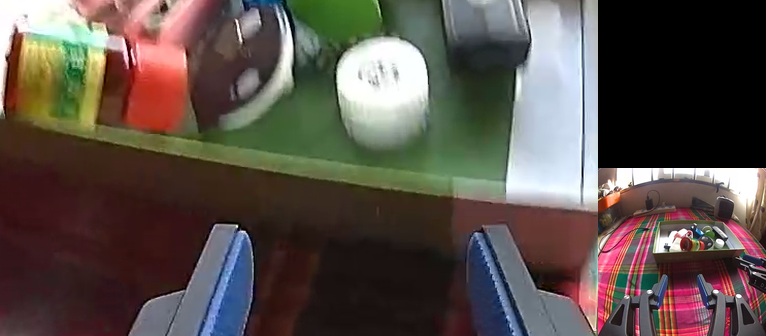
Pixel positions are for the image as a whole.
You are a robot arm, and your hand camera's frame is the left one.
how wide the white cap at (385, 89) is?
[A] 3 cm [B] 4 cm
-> A
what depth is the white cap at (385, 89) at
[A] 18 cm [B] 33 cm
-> A
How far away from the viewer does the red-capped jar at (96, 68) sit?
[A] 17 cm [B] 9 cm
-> A
